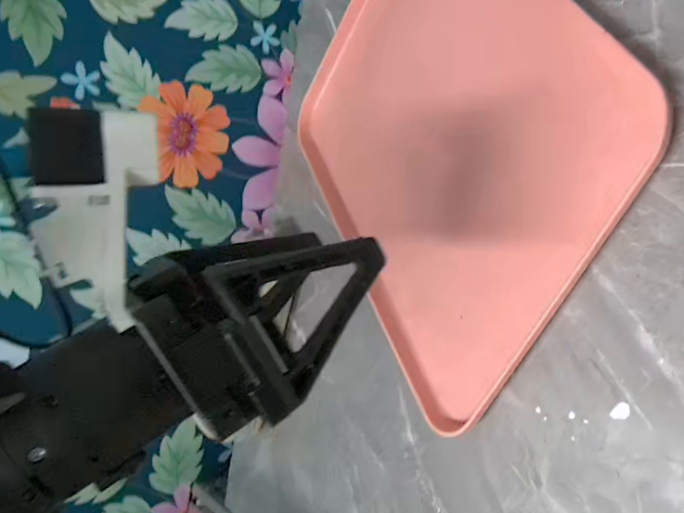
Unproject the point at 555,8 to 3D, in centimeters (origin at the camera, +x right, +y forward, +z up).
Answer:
(14.1, 39.7, 15.7)

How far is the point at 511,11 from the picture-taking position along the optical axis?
435mm

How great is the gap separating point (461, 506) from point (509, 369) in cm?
10.0

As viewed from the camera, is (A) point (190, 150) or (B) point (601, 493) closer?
(B) point (601, 493)

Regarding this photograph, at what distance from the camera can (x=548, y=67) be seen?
0.40 meters

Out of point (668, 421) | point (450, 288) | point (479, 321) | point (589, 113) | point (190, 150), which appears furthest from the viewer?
point (190, 150)

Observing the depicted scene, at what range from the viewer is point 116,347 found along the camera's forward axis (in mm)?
321

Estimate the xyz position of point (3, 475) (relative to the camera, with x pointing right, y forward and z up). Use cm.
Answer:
(-11.8, 30.4, -7.7)

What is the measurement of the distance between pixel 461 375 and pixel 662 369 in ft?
0.54

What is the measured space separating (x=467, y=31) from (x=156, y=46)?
1.274 feet

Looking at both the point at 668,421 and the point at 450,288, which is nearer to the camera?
the point at 668,421

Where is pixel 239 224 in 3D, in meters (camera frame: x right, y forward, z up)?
(-0.102, 0.807, 0.037)

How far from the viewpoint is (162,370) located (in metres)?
0.32

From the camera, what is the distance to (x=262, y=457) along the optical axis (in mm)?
687

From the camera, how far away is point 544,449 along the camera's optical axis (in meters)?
0.37

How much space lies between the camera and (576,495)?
341 millimetres

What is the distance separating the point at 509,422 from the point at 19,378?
245mm

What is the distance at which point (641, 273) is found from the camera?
315 mm

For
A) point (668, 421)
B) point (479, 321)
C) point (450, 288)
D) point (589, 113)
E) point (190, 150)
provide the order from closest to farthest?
point (668, 421) < point (589, 113) < point (479, 321) < point (450, 288) < point (190, 150)

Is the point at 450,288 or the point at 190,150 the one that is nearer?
the point at 450,288

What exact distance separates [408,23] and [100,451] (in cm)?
38.4

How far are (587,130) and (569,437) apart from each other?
0.573ft

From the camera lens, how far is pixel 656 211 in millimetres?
311
